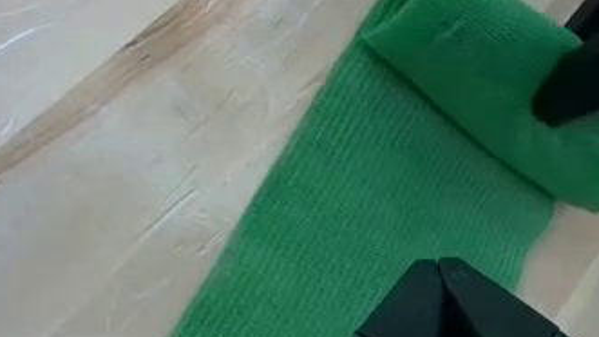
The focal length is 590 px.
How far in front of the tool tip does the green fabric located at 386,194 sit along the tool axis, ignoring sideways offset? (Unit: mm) 88
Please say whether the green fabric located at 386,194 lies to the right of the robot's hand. no
